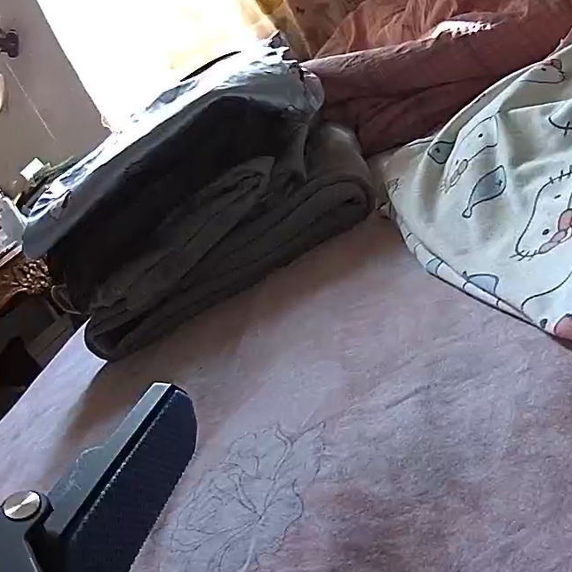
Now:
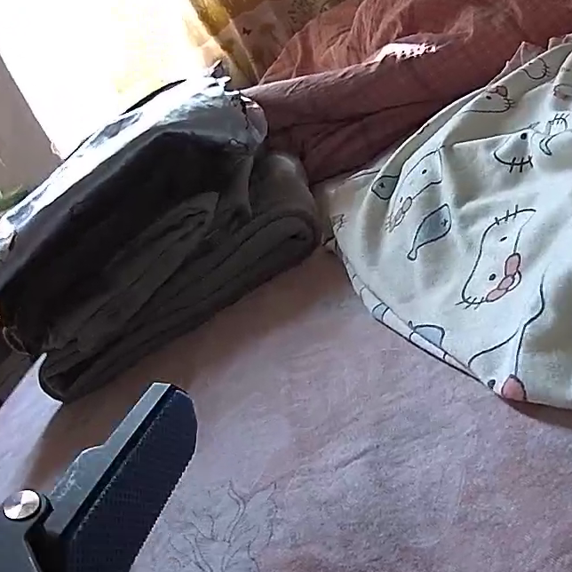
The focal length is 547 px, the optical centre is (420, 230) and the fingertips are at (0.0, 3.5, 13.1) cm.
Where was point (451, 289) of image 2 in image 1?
[506, 243]
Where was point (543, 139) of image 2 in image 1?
out of view
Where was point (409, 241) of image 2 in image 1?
[465, 200]
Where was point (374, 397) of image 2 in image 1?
[427, 341]
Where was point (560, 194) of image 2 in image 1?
out of view
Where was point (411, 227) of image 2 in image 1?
[467, 187]
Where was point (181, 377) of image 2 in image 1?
[231, 331]
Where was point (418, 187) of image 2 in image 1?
[474, 150]
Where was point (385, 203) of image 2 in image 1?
[440, 167]
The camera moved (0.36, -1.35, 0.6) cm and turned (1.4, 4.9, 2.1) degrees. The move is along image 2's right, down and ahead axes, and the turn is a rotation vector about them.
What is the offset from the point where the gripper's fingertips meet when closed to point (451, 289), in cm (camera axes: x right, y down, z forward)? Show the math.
Match in image 1: (506, 243)
Lens distortion: small
Without the rotation = (506, 243) rotated by (-1.4, -4.9, -2.1) degrees = (459, 254)
Shift in y = 254 - 289 = -35 px
Pixels from centre = 254 - 230 = 24 px
Depth = (focal length · move down - pixels from centre · move ahead) / shift = (547 · (-1.35) - 24 · 0.6) / (-35) = (-738.45 - 14.4) / (-35) = -752.85 / (-35) = 21.5 cm
Right of the camera = (x - centre x) · depth / focal length = (451 - 420) · 21.5 / 547 = 1.2 cm
Down from the camera = (y - centre y) · depth / focal length = (289 - 230) · 21.5 / 547 = 2.3 cm
From the fingertips = (right, down, depth) - fingertips = (1.2, 2.3, 21.5) - (0.0, 3.5, 13.1) = (1.2, -1.2, 8.4) cm
Is that point where the fingertips would close? no
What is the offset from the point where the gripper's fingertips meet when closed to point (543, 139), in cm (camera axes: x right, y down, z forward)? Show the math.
Match in image 1: out of view, so can't triangulate
Depth ≈ 23.2 cm
Right of the camera ≈ 5.3 cm
Down from the camera ≈ -4.0 cm
From the fingertips = (right, down, depth) - fingertips = (5.3, -4.0, 23.2) - (0.0, 3.5, 13.1) = (5.3, -7.5, 10.1) cm
Is that point where the fingertips would close? no
